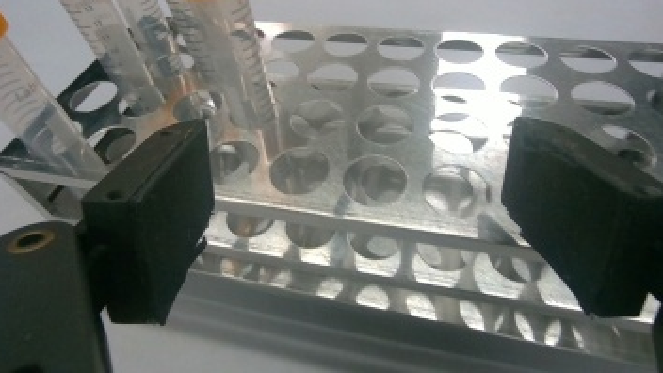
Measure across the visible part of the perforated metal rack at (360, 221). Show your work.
Physical size ≈ 11.1 cm
Edge pixels: (384, 307), (401, 31)
Apparent size = √((401 - 384)² + (307 - 31)²) = 277 px
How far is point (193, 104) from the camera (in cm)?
15.3
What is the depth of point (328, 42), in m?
0.180
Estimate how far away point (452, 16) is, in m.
0.319
